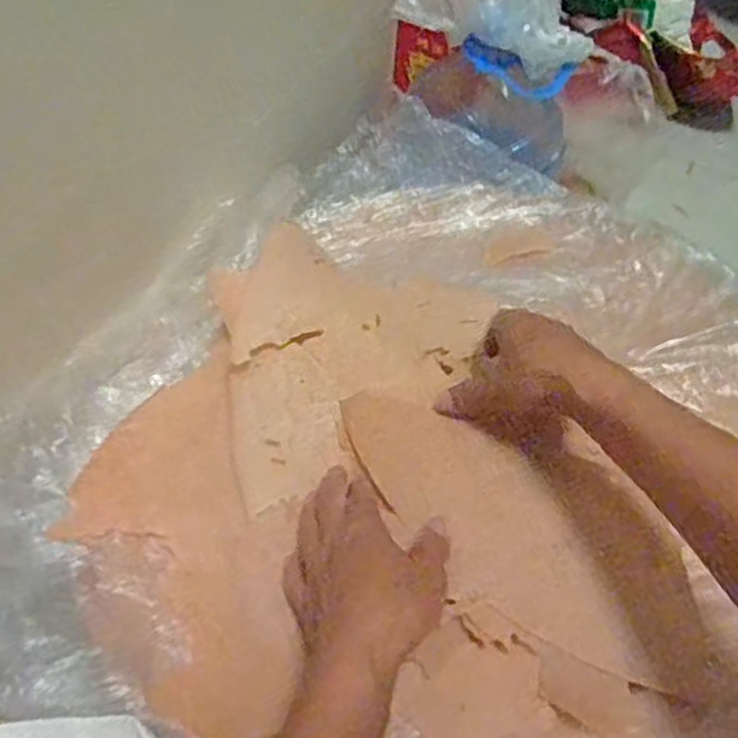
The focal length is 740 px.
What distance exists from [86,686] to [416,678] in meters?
0.187

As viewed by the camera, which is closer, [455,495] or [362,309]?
[455,495]

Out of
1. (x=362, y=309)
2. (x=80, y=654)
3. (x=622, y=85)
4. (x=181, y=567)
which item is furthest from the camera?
(x=622, y=85)

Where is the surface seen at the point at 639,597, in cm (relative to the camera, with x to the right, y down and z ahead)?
(17.1, 14.2, 47.9)

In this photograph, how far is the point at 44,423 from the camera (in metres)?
0.525

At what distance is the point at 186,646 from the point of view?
0.464 metres

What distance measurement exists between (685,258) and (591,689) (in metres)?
0.381

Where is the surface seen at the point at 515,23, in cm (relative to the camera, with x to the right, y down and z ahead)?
(13.5, -31.9, 64.7)

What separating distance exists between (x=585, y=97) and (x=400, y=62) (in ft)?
0.749

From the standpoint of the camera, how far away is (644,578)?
1.598ft

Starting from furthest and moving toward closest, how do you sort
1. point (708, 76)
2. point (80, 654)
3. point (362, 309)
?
point (708, 76) > point (362, 309) > point (80, 654)

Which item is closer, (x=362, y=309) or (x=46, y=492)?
(x=46, y=492)

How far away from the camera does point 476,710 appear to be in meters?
0.442

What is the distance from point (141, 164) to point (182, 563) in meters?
0.373

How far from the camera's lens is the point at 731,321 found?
605 mm

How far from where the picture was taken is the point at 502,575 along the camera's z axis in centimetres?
48.0

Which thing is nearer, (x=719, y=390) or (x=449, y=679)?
(x=449, y=679)

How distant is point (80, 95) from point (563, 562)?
552 mm

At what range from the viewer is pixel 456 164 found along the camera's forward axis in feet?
2.358

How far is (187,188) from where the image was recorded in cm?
69.8

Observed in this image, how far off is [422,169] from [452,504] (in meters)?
0.363

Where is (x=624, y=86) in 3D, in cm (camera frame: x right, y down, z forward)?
(30.0, -33.4, 83.2)

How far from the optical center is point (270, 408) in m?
0.553
